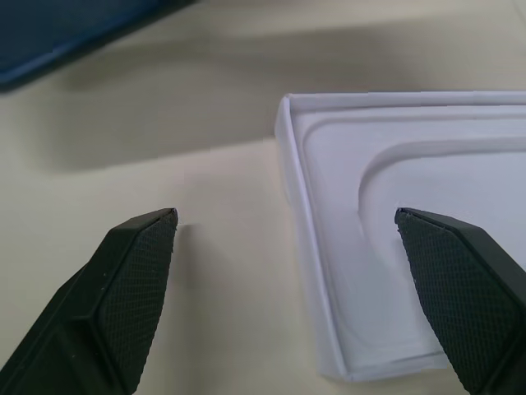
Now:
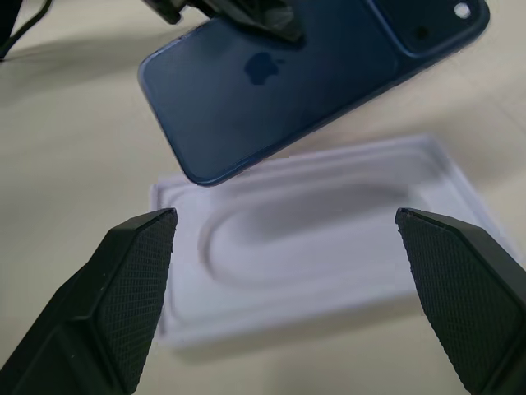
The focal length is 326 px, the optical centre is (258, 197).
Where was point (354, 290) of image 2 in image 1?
out of view
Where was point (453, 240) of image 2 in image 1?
on the gripper
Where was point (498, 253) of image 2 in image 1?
on the gripper
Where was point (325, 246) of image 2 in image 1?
out of view
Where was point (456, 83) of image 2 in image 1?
out of view
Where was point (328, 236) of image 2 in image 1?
out of view
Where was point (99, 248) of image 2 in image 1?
on the gripper
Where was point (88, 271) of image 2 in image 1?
on the gripper
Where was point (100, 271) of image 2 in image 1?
on the gripper
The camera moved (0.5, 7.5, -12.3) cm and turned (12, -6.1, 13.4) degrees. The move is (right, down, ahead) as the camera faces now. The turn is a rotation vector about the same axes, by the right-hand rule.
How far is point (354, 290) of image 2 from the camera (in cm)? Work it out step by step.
In image 1: out of view, so can't triangulate
Depth by eye ≈ 15.7 cm
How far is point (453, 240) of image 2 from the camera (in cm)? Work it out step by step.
In image 1: it moves with the camera, so can't triangulate
Depth by eye ≈ 7.5 cm
